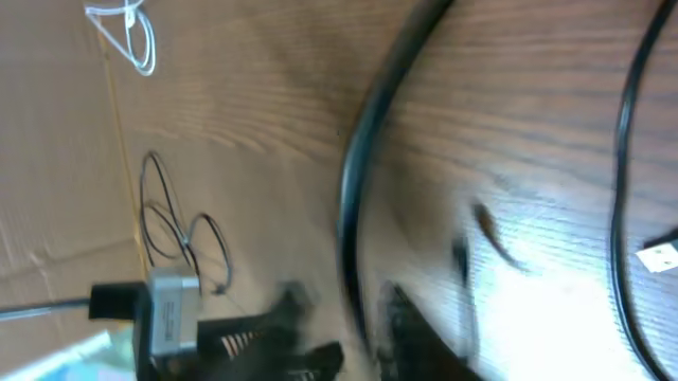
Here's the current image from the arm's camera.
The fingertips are 6.6 inches off the table.
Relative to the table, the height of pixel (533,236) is 0.0 inches.
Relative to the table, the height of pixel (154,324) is 7.0 inches.
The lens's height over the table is 8.9 inches.
